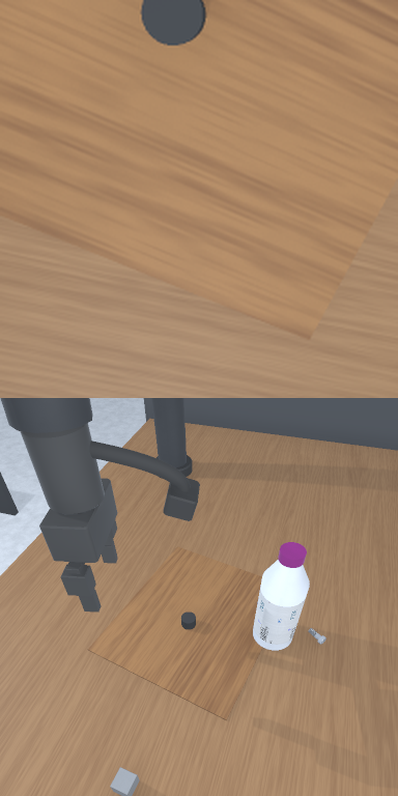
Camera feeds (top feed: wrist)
Compared with the cap at (173, 13), the spot at pixel (293, 257) is farther from the lens by 0.042m.
Comparing how far the spot at pixel (367, 364) and the spot at pixel (353, 128) are from the camera, the nearer is the spot at pixel (353, 128).
A string stretched from the cap at (173, 13) to the spot at pixel (344, 162) would measure 0.089m.
The distance from the camera to the spot at pixel (344, 162) is 0.224m.
The distance of the spot at pixel (353, 128) from the spot at pixel (293, 257) is about 0.060m.
